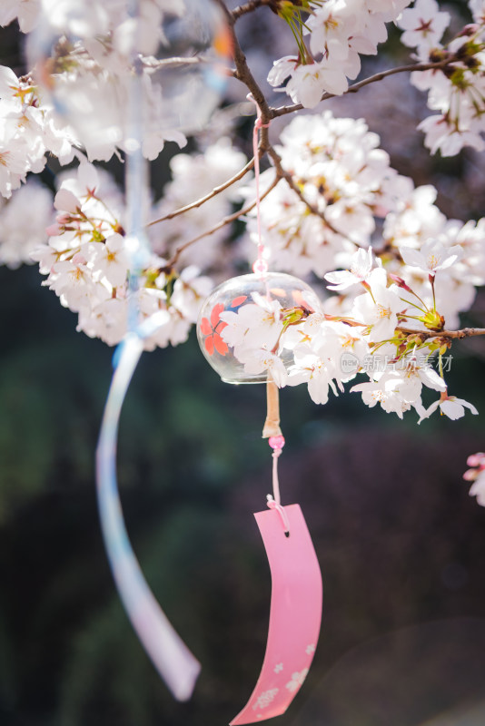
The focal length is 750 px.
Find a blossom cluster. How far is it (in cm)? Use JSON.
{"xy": [346, 338], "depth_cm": 41.8}
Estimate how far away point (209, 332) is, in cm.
48.2
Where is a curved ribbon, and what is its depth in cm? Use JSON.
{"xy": [121, 545], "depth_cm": 33.9}
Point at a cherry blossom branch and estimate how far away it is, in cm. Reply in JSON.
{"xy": [370, 81], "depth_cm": 49.9}
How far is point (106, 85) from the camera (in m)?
0.40
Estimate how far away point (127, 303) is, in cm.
55.2
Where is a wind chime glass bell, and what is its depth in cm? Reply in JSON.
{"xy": [234, 303], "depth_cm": 46.4}
